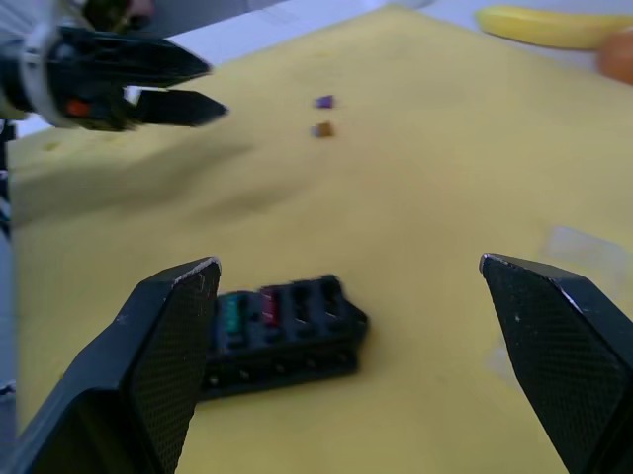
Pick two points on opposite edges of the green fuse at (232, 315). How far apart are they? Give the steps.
True size ≈ 1.8 cm
Endpoints: (232, 297), (232, 333)
Size in pixels = 333 − 297 = 36 px
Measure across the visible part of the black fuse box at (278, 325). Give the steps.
True size ≈ 5.0 cm
Endpoints: (271, 286), (289, 385)
Size in pixels = √((289 − 271)² + (385 − 286)²) = 101 px
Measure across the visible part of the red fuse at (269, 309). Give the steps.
True size ≈ 1.9 cm
Endpoints: (269, 288), (270, 325)
Size in pixels = √((270 − 269)² + (325 − 288)²) = 37 px
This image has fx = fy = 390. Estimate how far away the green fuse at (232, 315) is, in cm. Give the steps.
Distance from the camera = focal length × true size ÷ size in pixels = 390 × 1.8 ÷ 36 = 19.5 cm
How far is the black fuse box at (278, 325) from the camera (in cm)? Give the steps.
Distance from the camera = focal length × true size ÷ size in pixels = 390 × 5.0 ÷ 101 = 19.3 cm
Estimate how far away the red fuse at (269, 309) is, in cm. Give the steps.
Distance from the camera = focal length × true size ÷ size in pixels = 390 × 1.9 ÷ 37 = 20.0 cm
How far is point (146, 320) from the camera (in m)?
0.066
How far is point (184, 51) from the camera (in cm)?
27.3
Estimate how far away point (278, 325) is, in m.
0.192
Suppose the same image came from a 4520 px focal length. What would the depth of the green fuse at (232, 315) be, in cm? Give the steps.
Distance from the camera = focal length × true size ÷ size in pixels = 4520 × 1.8 ÷ 36 = 226.0 cm
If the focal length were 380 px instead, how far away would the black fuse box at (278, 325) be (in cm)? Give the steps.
Distance from the camera = focal length × true size ÷ size in pixels = 380 × 5.0 ÷ 101 = 18.8 cm
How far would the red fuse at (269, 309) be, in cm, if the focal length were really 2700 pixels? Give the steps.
Distance from the camera = focal length × true size ÷ size in pixels = 2700 × 1.9 ÷ 37 = 138.6 cm
